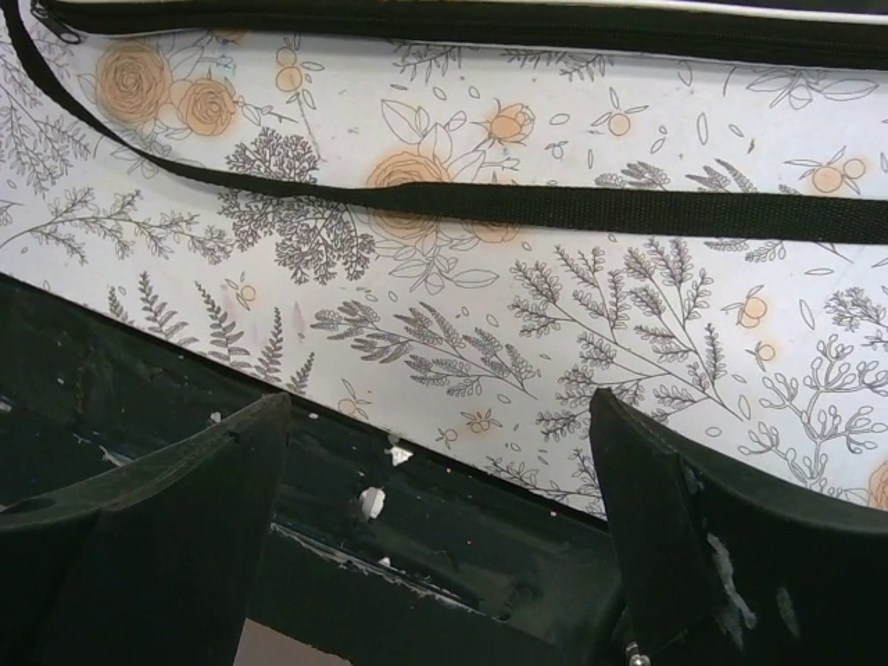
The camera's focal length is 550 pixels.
Input: So how far away from us is the black webbing strap at pixel (x=593, y=208) in this picture?
1) 51.2 cm
2) 23.9 cm
3) 11.1 cm
4) 5.2 cm
Output: 2
Input: Should the TCP slide left or right to align with the black webbing strap at pixel (x=593, y=208)?
1) right
2) left
Output: 1
